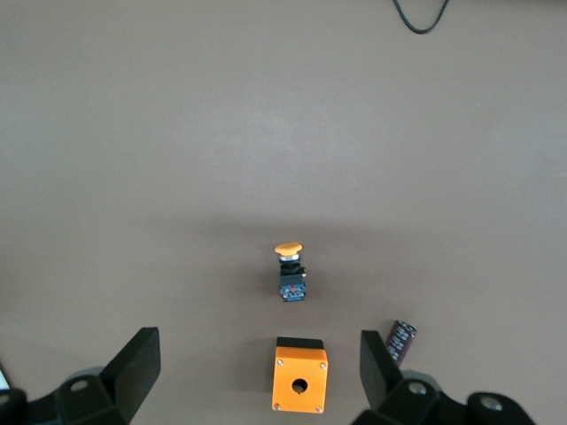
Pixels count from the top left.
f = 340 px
Operator: How far apart sideways are the gripper tips and the orange box at <299, 365>, and in what direction (inches)?
Robot: Should be 1.3 in right.
Operator: In the wrist camera's image, what's the vertical gap between the orange box at <299, 365> and the gripper's pointing direction (inches)?
Robot: The orange box at <299, 365> is 7.1 in down.
Operator: The orange box at <299, 365>: still ahead of the fingertips after they advance 19 in in the direction they face?
Robot: no
